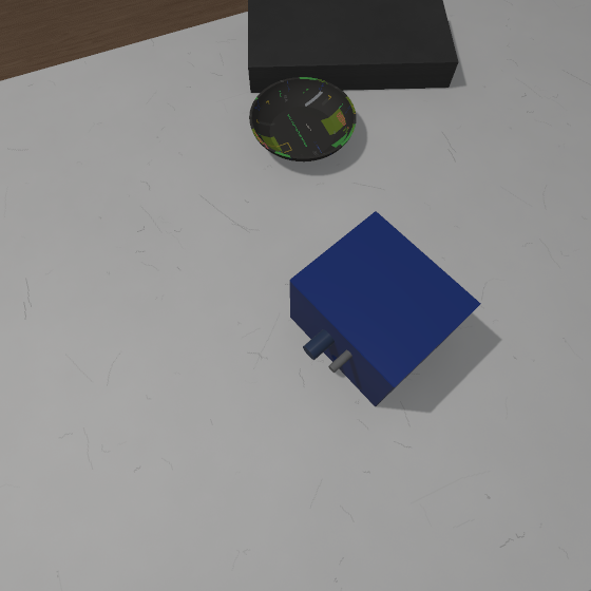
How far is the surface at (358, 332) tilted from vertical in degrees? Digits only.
90
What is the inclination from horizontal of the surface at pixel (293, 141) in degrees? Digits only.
0
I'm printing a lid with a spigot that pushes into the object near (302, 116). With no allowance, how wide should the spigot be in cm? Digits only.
8.1
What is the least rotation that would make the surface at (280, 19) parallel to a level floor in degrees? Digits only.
0
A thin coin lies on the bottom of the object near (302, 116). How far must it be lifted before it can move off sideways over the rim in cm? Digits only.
1.6
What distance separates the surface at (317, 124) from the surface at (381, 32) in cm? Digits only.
10.2
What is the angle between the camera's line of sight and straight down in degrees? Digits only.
23
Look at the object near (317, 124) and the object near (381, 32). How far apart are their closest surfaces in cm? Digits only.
0.7
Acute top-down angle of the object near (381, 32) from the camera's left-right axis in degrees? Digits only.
2
